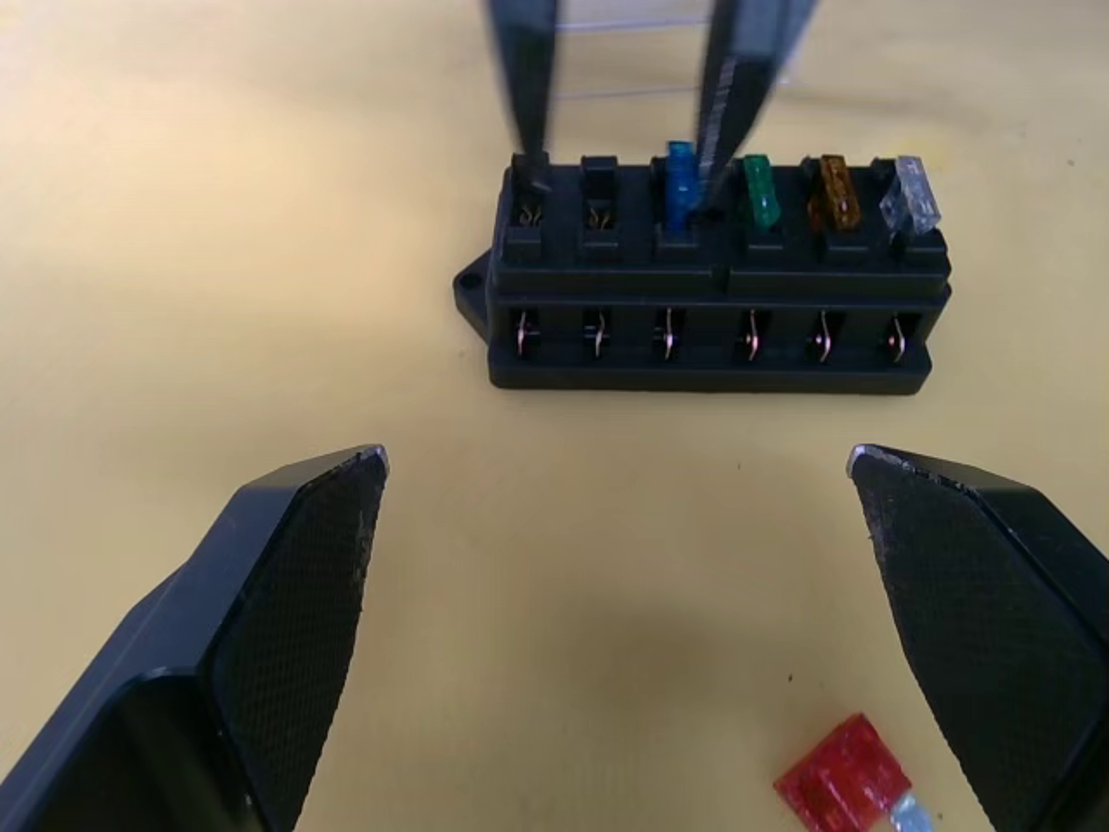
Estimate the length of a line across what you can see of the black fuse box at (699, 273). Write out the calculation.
True size ≈ 11.0 cm
Endpoints: (463, 270), (947, 278)
Apparent size = √((947 - 463)² + (278 - 270)²) = 484 px
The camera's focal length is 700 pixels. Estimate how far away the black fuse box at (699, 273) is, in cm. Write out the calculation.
Distance = focal length · true size / apparent size = 700 · 11.0 / 484 = 15.9 cm
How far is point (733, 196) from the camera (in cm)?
15.4
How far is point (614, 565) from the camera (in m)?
0.135
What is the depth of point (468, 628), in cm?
12.6
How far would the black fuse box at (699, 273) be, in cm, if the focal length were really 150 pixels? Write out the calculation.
Distance = focal length · true size / apparent size = 150 · 11.0 / 484 = 3.4 cm
